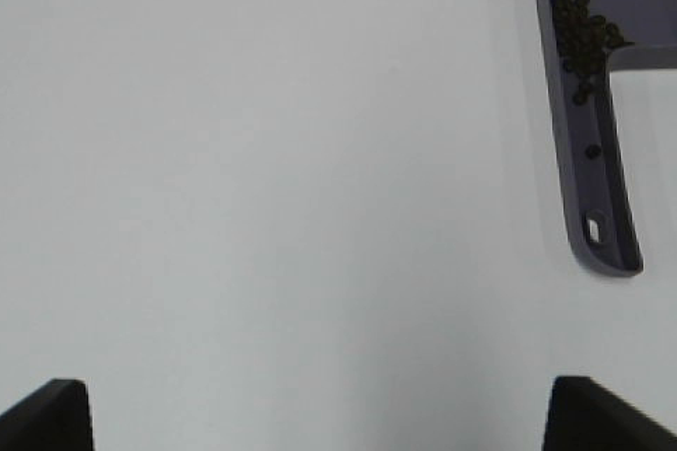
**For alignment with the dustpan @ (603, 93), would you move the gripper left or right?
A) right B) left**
A

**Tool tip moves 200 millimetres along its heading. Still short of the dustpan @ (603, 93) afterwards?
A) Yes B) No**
A

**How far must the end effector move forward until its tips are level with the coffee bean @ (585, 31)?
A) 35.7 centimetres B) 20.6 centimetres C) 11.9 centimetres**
A

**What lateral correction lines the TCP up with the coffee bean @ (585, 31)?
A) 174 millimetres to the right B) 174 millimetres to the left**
A

